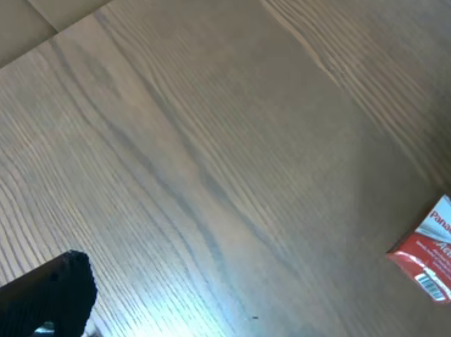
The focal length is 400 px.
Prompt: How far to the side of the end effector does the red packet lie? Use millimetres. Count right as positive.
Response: 164

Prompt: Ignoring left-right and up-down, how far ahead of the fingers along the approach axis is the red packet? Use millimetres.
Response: 230

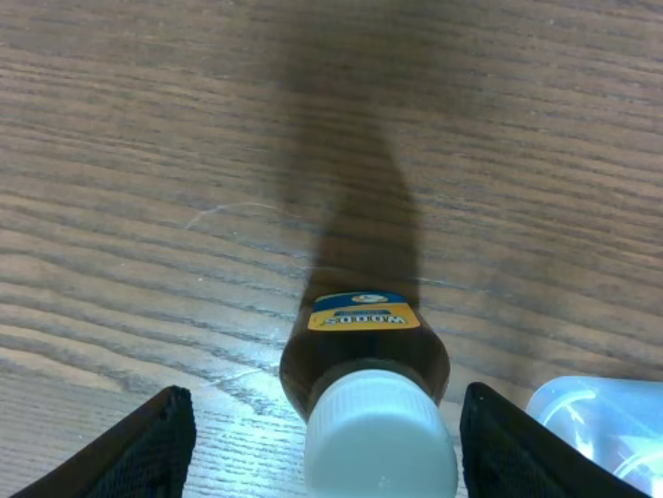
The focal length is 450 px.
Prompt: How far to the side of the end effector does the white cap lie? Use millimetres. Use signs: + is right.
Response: 13

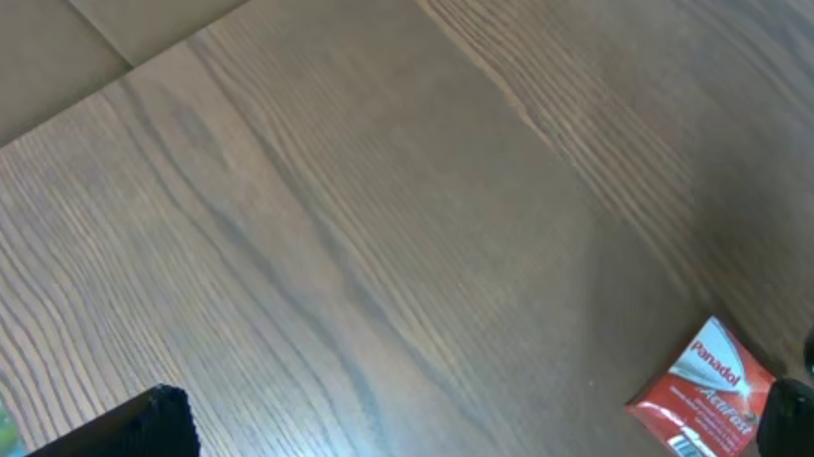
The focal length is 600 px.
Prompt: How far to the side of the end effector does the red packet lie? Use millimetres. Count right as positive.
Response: 160

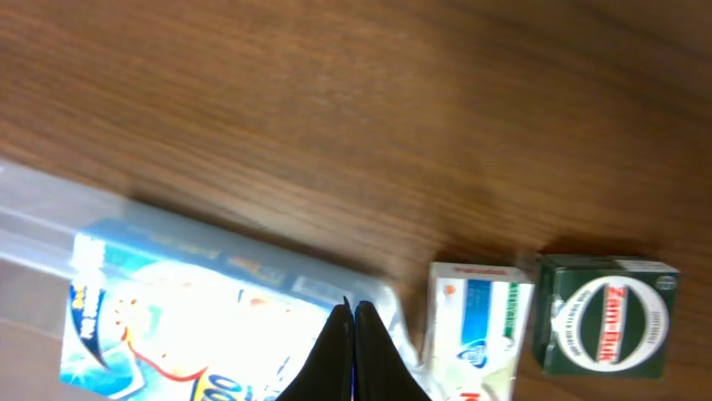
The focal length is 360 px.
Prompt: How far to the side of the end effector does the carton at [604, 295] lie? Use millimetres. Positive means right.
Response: 134

